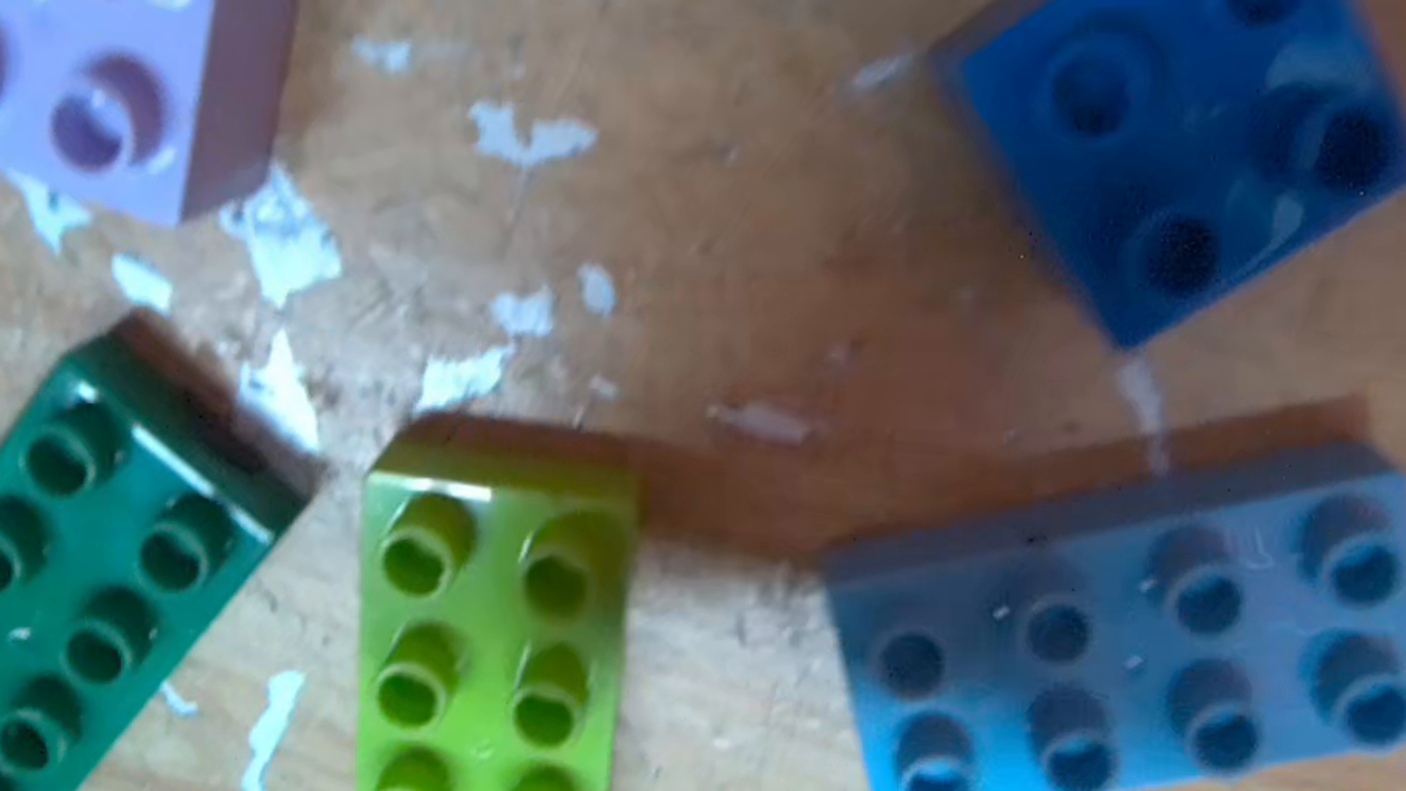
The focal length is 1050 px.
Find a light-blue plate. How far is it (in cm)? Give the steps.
Location: (1130, 658)
Opposite edges: (1108, 490), (1160, 786)
Span in pixels = sqrt((1160 - 1108)^2 + (786 - 490)^2) = 301 px
True span: about 3.3 cm
Depth = focal length * true span / span in pixels = 1050 * 3.3 / 301 = 11.5 cm
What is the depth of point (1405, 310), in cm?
11.8
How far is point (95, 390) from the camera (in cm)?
12.1
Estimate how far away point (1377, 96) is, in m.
0.09
